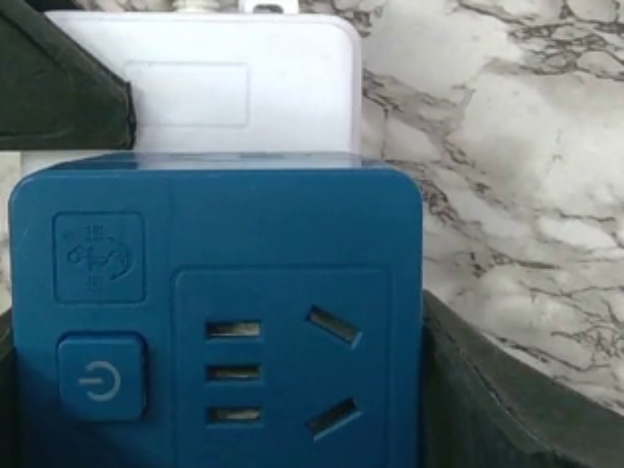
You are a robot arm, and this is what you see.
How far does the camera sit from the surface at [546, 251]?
260 mm.
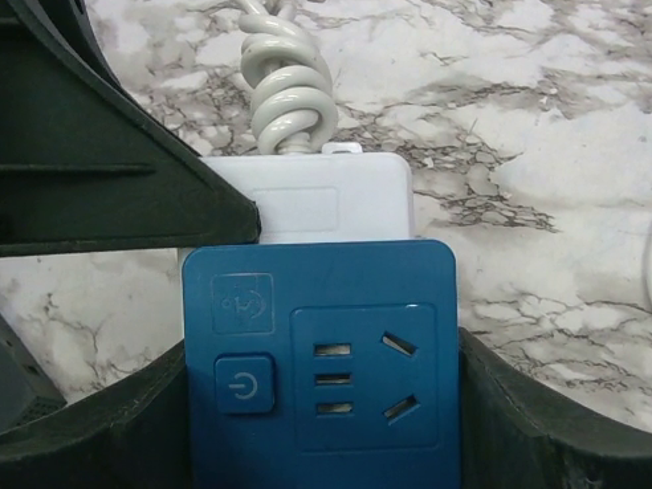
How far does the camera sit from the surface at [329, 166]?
173 mm.
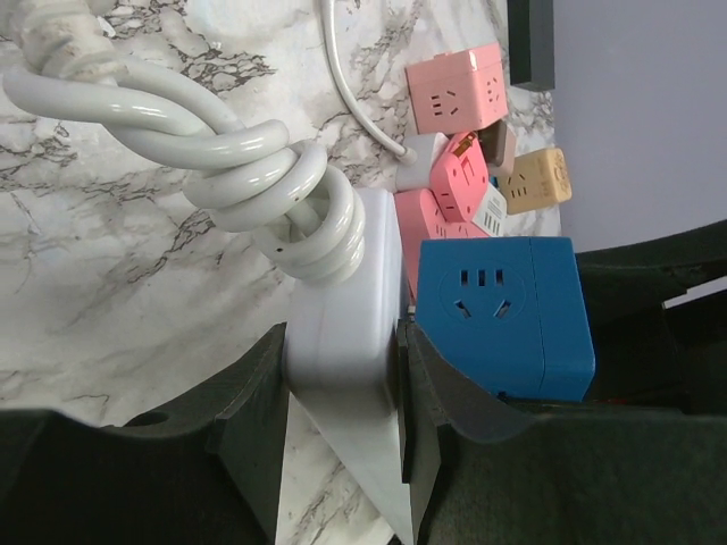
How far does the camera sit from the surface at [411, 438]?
100 mm.
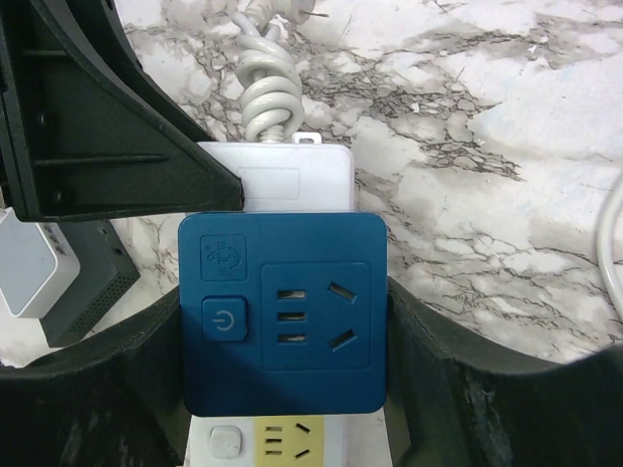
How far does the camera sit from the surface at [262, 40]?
190 mm.
